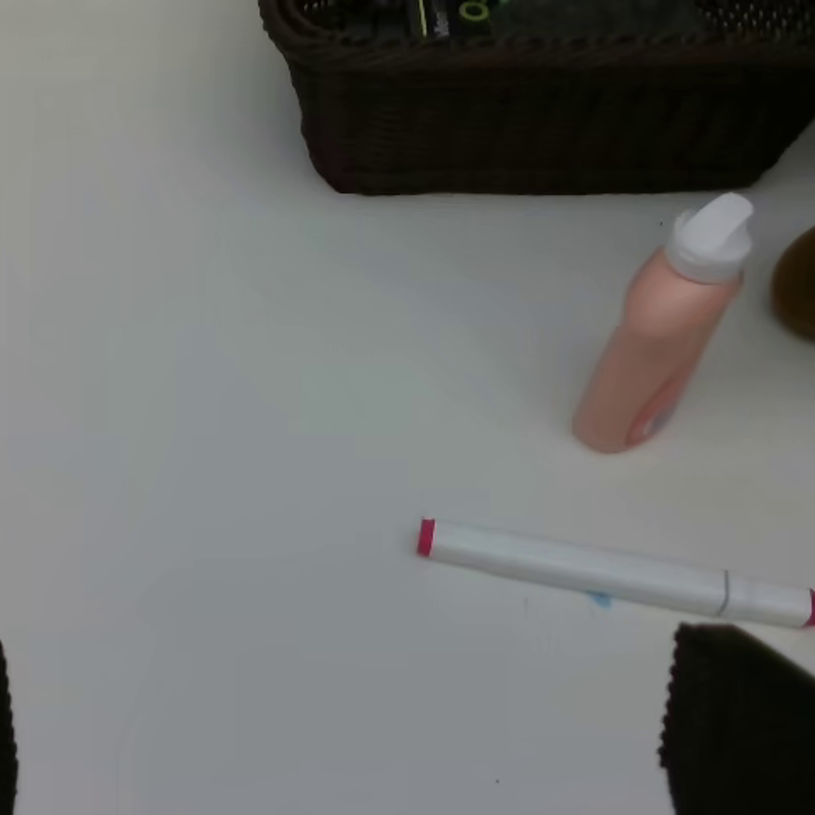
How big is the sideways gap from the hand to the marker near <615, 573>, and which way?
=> 119 millimeters right.
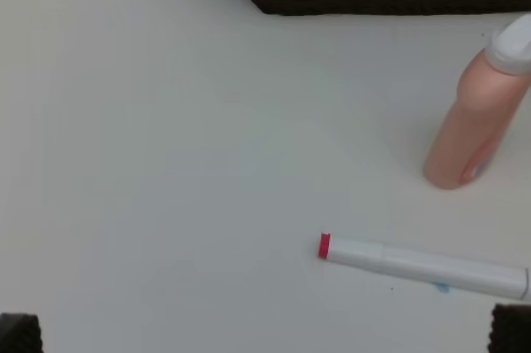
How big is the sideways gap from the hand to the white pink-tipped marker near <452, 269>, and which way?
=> 121 millimeters right.
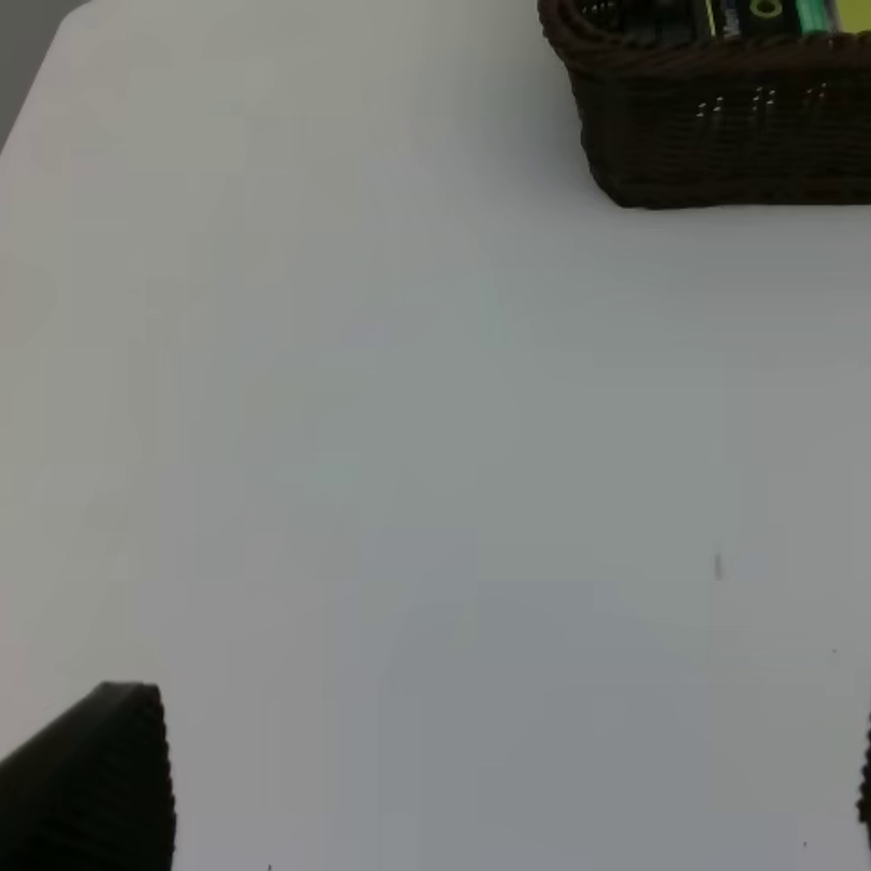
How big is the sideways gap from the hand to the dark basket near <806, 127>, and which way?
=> 136 millimeters right.
